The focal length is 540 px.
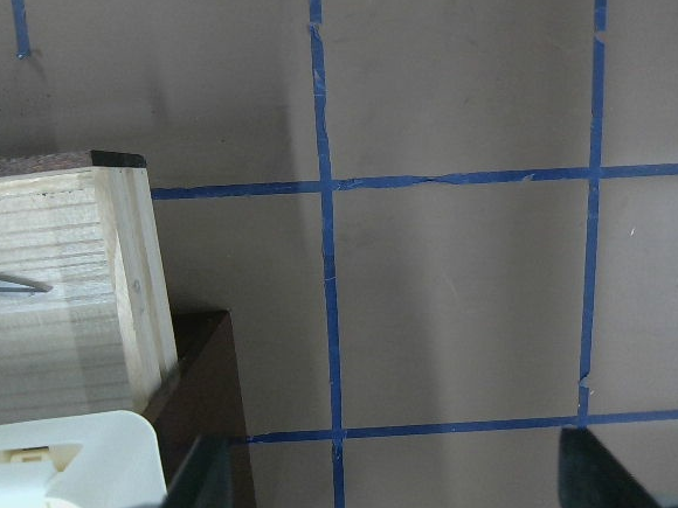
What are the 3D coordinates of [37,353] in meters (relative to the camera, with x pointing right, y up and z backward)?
(-0.207, -0.068, -0.378)

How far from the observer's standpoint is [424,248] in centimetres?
49.1

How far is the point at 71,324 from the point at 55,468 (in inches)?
5.23

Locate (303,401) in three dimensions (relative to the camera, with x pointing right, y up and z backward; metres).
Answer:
(-0.034, -0.140, -0.520)

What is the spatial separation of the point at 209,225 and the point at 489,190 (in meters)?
0.25

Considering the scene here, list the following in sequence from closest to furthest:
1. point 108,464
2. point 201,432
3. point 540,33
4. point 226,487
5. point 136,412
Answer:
point 226,487, point 108,464, point 136,412, point 201,432, point 540,33

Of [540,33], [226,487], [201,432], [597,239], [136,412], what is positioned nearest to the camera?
[226,487]

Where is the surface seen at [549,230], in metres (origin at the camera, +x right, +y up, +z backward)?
(0.191, 0.021, -0.488)

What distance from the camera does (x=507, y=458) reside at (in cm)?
53.4

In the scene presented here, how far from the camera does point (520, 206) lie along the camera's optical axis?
0.48 metres

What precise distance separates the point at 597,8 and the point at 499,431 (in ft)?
1.29

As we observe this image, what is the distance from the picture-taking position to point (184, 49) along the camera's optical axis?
0.46 metres

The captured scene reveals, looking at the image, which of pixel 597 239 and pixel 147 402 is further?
pixel 597 239

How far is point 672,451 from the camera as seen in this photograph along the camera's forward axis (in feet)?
1.75

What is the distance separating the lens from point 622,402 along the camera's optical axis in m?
0.52

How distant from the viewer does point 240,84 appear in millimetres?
462

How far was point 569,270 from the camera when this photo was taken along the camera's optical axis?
1.625 feet

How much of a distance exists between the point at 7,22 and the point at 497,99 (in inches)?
16.38

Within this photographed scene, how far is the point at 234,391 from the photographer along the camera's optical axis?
1.623 feet

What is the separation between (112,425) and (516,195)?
0.37m

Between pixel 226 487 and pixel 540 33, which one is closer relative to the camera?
pixel 226 487

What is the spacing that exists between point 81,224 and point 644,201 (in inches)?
18.18

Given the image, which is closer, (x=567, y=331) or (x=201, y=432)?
(x=201, y=432)
